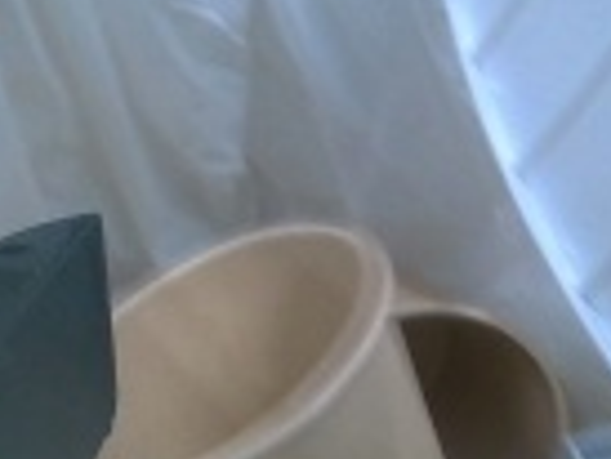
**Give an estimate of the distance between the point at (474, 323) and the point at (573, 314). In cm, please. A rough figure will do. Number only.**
6

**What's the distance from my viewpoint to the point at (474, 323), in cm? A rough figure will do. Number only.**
24

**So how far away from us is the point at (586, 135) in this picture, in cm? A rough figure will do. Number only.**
18

